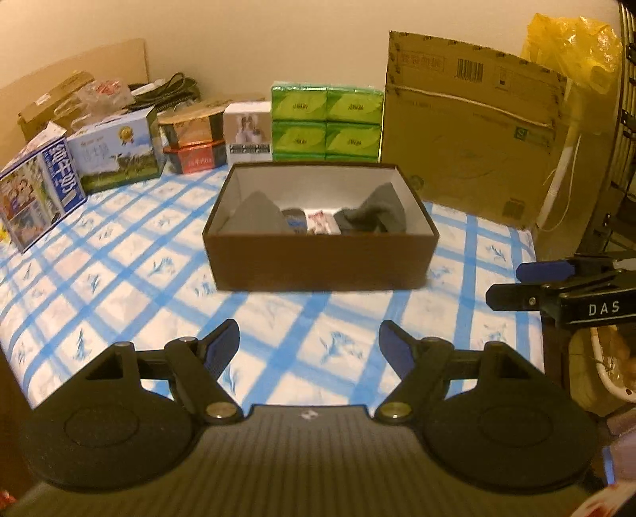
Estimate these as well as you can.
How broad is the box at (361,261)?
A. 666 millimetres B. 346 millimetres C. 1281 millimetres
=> B
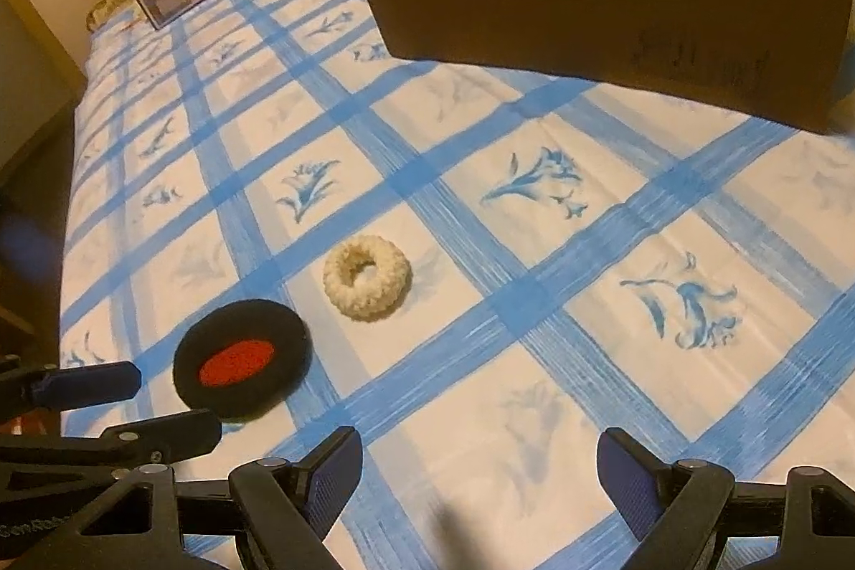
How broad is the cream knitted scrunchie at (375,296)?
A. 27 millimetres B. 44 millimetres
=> B
